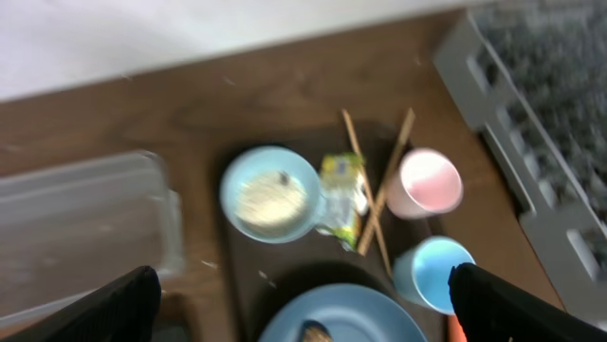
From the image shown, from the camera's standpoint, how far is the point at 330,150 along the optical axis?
1.515ft

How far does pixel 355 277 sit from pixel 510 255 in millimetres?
236

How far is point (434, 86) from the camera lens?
536 mm

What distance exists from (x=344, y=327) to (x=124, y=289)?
0.35m

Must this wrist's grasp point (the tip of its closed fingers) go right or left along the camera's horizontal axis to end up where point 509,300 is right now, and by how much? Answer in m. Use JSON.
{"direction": "right", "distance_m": 0.048}

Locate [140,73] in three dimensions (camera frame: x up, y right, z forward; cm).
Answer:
(15.1, -25.4, 47.2)

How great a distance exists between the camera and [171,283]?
1.215 feet

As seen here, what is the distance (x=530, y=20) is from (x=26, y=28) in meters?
0.75

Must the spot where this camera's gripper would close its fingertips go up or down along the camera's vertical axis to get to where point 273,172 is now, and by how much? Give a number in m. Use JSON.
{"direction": "up", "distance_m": 0.032}

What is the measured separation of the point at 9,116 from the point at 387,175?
0.54 metres

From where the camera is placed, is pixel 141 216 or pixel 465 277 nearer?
pixel 465 277

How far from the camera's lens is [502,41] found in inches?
21.28

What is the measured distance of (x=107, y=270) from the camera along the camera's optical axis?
0.37 metres

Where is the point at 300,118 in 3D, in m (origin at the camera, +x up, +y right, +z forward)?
(0.082, -0.008, 0.479)

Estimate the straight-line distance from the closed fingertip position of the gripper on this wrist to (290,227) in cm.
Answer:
29.8

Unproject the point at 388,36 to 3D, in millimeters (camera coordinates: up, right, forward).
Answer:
(247, 153, 565)

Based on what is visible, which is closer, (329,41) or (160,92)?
(160,92)

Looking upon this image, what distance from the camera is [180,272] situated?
376 mm

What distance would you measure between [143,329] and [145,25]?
43.1cm

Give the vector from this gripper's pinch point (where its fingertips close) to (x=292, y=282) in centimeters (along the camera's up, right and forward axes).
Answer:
(-10.6, -1.5, 29.2)

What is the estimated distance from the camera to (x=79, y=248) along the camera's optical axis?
0.37 m

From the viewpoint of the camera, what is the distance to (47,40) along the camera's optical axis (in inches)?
14.71

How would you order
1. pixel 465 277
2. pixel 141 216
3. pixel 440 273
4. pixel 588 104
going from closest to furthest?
pixel 465 277, pixel 440 273, pixel 141 216, pixel 588 104

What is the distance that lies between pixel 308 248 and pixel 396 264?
116 mm

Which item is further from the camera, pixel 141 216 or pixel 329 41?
pixel 329 41

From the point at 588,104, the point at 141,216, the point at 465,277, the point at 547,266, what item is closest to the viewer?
the point at 465,277

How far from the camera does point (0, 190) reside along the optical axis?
32.5cm
